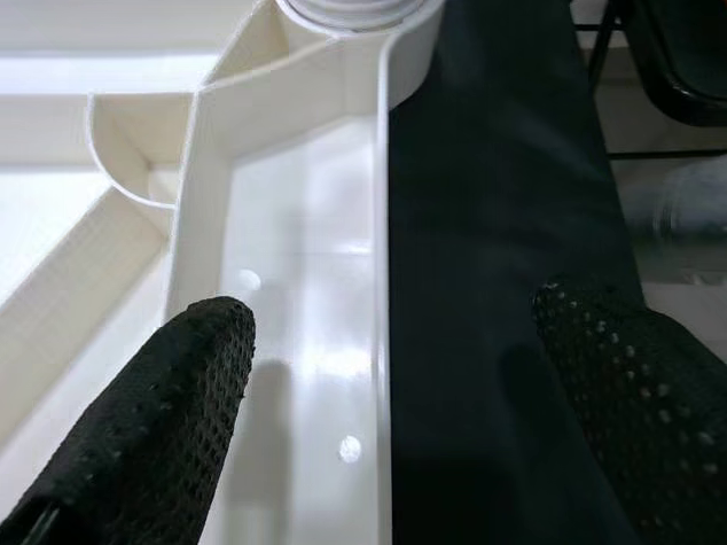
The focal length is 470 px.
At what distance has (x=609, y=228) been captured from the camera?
0.534 feet

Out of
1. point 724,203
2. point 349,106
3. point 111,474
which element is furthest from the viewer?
point 724,203

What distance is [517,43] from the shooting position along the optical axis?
192 millimetres

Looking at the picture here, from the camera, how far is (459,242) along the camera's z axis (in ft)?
0.530

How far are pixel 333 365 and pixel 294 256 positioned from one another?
0.123 feet

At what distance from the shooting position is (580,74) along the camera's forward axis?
0.187 metres

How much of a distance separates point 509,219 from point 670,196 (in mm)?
332

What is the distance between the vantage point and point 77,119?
0.152 m

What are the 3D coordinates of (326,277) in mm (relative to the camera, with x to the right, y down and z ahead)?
(-13, 1, 151)

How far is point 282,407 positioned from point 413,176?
9.3 centimetres

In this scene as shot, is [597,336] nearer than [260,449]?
Yes

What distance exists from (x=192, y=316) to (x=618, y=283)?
0.137 metres

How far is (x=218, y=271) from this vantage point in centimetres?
14.4

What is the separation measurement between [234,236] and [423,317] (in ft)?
0.219

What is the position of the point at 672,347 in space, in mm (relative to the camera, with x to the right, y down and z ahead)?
(46, 11, 69)

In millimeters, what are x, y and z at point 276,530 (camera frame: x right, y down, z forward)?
(-23, 69, 125)

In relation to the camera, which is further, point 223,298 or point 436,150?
point 436,150

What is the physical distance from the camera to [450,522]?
13.0 centimetres

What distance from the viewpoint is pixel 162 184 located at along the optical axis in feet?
0.550

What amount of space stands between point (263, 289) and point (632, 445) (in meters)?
0.108

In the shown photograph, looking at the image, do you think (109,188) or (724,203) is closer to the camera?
(109,188)

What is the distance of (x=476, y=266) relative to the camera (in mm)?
158

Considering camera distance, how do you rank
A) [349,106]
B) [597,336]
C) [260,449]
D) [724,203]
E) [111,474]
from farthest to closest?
[724,203] → [349,106] → [260,449] → [597,336] → [111,474]
